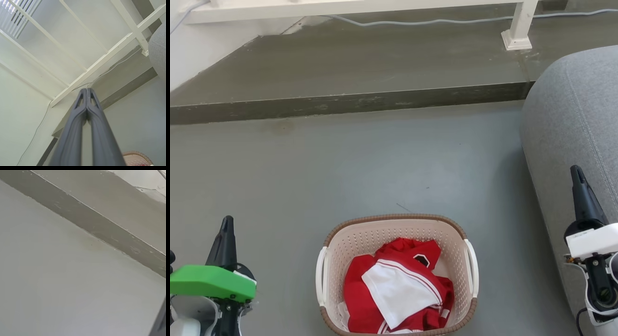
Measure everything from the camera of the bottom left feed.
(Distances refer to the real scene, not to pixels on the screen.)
point x=127, y=263–point x=165, y=229 distance: 179 mm
point x=62, y=207 distance from lens: 743 mm
point x=68, y=224 observed depth: 755 mm
point x=62, y=207 to point x=68, y=224 straight line: 46 mm
point x=88, y=231 camera depth: 756 mm
point x=56, y=249 → point x=99, y=206 length: 165 mm
